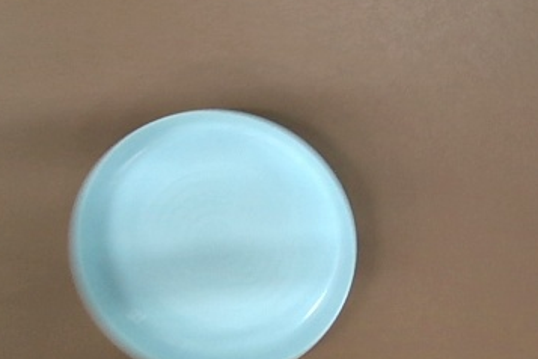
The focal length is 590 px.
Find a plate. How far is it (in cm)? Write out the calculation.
Pixel: (216, 243)
Endpoints: (71, 245), (356, 245)
Size in the image = 356 - 71 = 285 px
Physical size: about 18.9 cm
Distance = focal length * physical size / size in the image = 590 * 18.9 / 285 = 39.1 cm
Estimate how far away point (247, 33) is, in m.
0.361
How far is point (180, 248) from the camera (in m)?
0.392
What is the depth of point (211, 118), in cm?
37.0
